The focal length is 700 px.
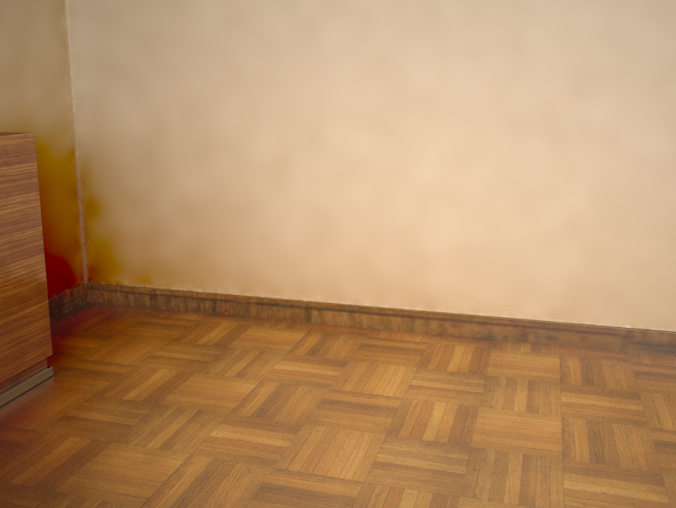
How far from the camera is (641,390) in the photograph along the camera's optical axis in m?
2.45

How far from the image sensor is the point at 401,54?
2754mm

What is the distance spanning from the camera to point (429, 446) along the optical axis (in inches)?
83.1

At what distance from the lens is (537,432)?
2177 millimetres

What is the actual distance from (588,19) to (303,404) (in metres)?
1.74

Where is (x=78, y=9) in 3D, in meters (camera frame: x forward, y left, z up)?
(3.12, 1.19, 1.12)

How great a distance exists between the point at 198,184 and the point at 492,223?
1.32 meters

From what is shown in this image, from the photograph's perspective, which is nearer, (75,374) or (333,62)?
(75,374)

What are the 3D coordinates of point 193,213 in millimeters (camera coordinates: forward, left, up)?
(3200, 663, 188)

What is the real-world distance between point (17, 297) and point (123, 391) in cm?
48

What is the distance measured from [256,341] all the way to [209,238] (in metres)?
0.57

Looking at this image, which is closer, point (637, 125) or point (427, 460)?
point (427, 460)

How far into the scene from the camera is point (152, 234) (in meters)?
3.29

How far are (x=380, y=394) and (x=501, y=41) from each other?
4.61 ft

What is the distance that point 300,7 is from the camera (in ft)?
9.27

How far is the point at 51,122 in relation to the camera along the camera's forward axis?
312cm

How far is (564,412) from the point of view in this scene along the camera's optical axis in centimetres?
230

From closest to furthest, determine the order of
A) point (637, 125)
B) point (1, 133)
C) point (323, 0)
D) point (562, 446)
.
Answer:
point (562, 446), point (1, 133), point (637, 125), point (323, 0)

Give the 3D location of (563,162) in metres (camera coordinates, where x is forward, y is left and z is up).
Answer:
(2.68, -0.88, 0.36)

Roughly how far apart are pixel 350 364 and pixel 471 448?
72cm

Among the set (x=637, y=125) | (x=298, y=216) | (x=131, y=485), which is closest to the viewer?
(x=131, y=485)

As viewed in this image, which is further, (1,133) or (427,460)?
(1,133)

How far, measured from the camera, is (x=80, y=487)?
194cm
